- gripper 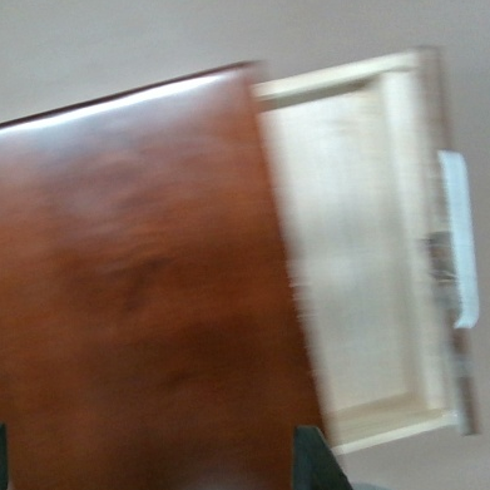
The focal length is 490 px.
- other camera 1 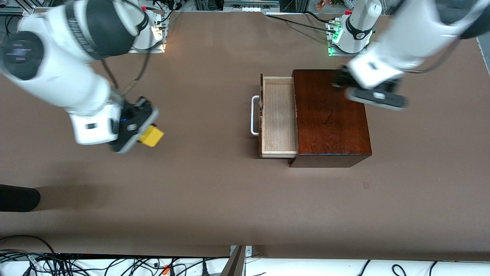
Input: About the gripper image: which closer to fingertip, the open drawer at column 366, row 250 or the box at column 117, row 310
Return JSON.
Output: {"answer": "box"}
